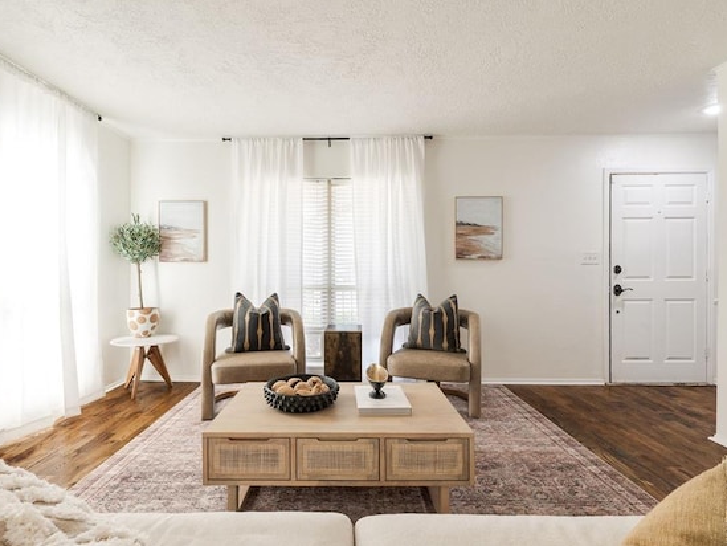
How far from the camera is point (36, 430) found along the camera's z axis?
2.79m

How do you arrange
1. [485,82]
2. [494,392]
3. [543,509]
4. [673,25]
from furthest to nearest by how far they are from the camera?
[494,392] > [485,82] > [673,25] > [543,509]

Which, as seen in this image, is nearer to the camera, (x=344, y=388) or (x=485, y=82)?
(x=344, y=388)

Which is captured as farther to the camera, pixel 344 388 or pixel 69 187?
pixel 69 187

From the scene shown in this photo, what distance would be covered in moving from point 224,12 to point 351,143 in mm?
2162

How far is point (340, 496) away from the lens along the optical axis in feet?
6.88

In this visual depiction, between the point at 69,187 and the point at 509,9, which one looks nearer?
the point at 509,9

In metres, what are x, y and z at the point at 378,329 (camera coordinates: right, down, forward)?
(0.14, 0.57, 4.25)

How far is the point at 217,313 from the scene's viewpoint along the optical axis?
3520 millimetres

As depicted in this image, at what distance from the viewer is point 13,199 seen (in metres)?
2.66

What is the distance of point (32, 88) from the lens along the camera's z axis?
284cm

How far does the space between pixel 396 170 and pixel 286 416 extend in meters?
2.89

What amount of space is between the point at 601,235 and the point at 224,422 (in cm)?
407

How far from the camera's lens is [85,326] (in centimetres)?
346

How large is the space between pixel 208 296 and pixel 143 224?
0.97 m

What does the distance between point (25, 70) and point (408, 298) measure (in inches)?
140

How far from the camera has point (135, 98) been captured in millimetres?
3217

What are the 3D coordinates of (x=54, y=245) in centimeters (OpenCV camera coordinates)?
(-233, -20, 302)

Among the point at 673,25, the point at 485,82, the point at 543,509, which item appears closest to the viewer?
the point at 543,509

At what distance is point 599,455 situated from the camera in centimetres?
268

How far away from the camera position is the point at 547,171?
4.39 m

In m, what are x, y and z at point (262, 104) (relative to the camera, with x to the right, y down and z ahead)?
(-0.83, -1.38, 3.36)

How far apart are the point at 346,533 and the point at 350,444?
799mm
